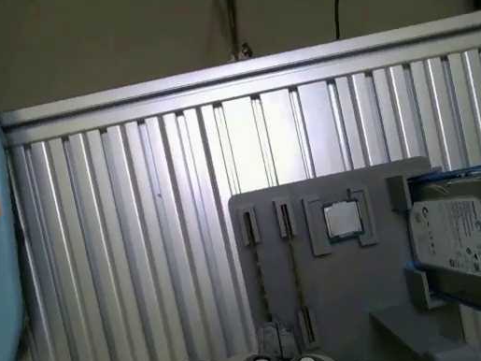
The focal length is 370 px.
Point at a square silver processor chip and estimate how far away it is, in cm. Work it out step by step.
Location: (341, 215)
Edge pixels: (339, 202), (346, 237)
Span in pixels = √((346 − 339)² + (237 − 202)²) = 36 px
Actual span ≈ 3.6 cm
Distance from the camera = focal length × actual span ÷ span in pixels = 370 × 3.6 ÷ 36 = 37.0 cm
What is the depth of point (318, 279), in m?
0.371
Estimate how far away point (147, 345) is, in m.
0.377
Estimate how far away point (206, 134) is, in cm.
37.5
